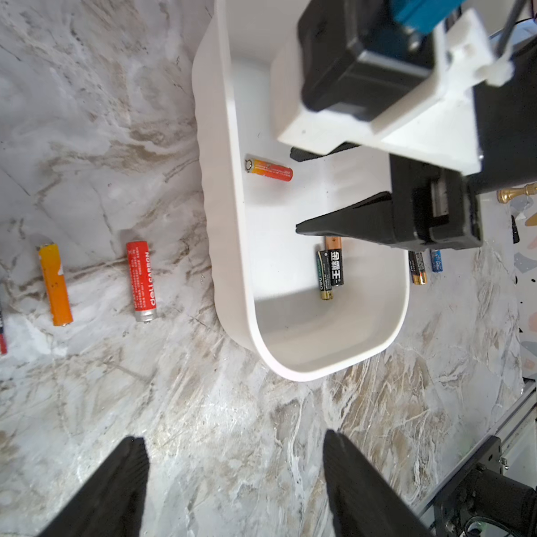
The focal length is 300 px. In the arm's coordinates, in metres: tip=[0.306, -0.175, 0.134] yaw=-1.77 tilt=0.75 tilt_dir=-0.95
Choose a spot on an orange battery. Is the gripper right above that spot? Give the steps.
Orange battery: at (49, 252)
Spot straight below the gripper: (134, 370)
Offset right in the picture ≈ -0.051 m
Offset up in the picture ≈ 0.068 m
Picture right, in the arm's axes = (cos(yaw), sin(yaw)) = (cos(-1.77), sin(-1.77)) = (-0.198, -0.980)
Picture up, in the arm's axes = (-sin(yaw), cos(yaw)) = (0.980, -0.198)
Move = offset right × picture right + offset up × picture up = -0.051 × (-0.198, -0.980) + 0.068 × (0.980, -0.198) = (0.077, 0.037) m
New position = tip + move = (0.306, -0.175) + (0.077, 0.037) = (0.383, -0.138) m
Length of the move = √(0.077² + 0.037²) = 0.085 m
Lined up (within 0.02 m)? 0.085 ≥ 0.02, so no
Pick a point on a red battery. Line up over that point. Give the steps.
Red battery: at (138, 249)
Spot straight below the gripper: (134, 370)
Offset right in the picture ≈ -0.004 m
Offset up in the picture ≈ 0.074 m
Picture right, in the arm's axes = (cos(yaw), sin(yaw)) = (cos(-1.77), sin(-1.77)) = (-0.198, -0.980)
Picture up, in the arm's axes = (-sin(yaw), cos(yaw)) = (0.980, -0.198)
Move = offset right × picture right + offset up × picture up = -0.004 × (-0.198, -0.980) + 0.074 × (0.980, -0.198) = (0.073, -0.011) m
New position = tip + move = (0.306, -0.175) + (0.073, -0.011) = (0.379, -0.186) m
Length of the move = √(0.073² + (-0.011)²) = 0.074 m
Already lined up (within 0.02 m)? 0.074 ≥ 0.02, so no
